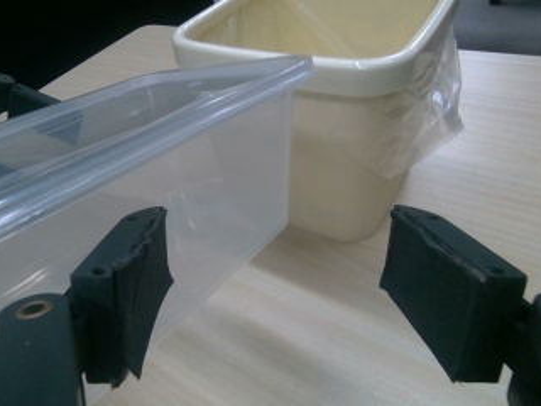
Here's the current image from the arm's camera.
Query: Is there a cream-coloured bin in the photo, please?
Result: Yes, there is a cream-coloured bin in the photo.
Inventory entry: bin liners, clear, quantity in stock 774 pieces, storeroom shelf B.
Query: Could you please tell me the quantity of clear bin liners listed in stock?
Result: The entry lists 774 pieces in stock.
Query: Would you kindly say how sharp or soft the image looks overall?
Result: Slightly soft and a bit grainy.
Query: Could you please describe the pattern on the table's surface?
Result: The table has a pale, light wood-grain pattern.
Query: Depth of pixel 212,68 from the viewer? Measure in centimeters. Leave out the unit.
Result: 22.0
